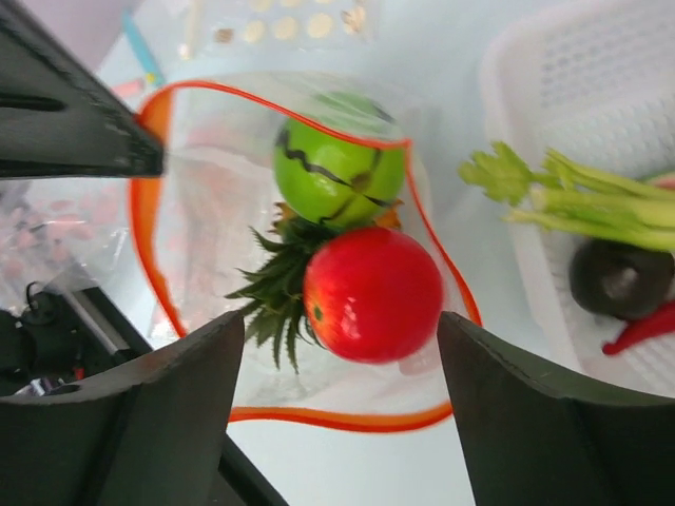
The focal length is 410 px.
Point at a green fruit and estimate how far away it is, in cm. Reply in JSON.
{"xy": [338, 173], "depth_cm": 22.7}
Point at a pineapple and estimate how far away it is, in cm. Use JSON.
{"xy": [277, 300], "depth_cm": 28.2}
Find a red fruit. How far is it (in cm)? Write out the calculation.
Location: (374, 294)
Endpoints: (304, 296), (443, 296)
Span in pixels = 443 - 304 = 139 px
True span ≈ 8.0 cm
Depth = focal length × true span / span in pixels = 410 × 8.0 / 139 = 23.6 cm
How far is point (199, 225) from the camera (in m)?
0.477
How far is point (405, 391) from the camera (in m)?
0.385
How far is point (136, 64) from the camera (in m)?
0.548
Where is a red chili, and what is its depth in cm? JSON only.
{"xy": [644, 326], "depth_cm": 29.8}
